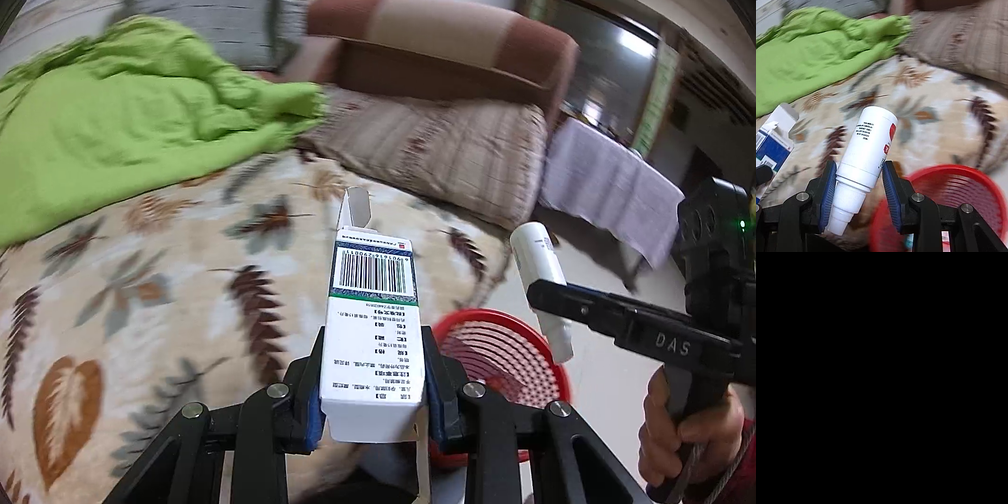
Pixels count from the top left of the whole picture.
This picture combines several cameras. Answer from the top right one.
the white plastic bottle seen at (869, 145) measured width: 1.1 inches
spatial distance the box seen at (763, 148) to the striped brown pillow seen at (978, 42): 20.9 inches
